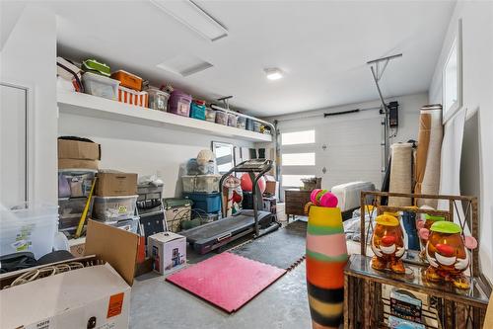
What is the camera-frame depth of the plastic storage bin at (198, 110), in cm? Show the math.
Edges: (196, 102), (196, 119)
Physical size across the view ≈ 29.7 cm
Size in the image = 119 - 102 = 17 px
Focal length ≈ 230 px
Depth = focal length · physical size / size in the image = 230 · 29.7 / 17 = 401.8 cm
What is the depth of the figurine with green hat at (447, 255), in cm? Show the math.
Edges: (452, 222), (453, 286)
Physical size across the view ≈ 26.9 cm
Size in the image = √((453 - 452)² + (286 - 222)²) = 64 px
Depth = focal length · physical size / size in the image = 230 · 26.9 / 64 = 96.7 cm
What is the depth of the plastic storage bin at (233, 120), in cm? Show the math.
Edges: (232, 113), (232, 126)
Physical size across the view ≈ 28.8 cm
Size in the image = 126 - 113 = 13 px
Depth = focal length · physical size / size in the image = 230 · 28.8 / 13 = 509.5 cm
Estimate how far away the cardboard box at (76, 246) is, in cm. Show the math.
Edges: (78, 237), (78, 256)
Physical size across the view ≈ 20.0 cm
Size in the image = 256 - 237 = 19 px
Depth = focal length · physical size / size in the image = 230 · 20.0 / 19 = 242.1 cm
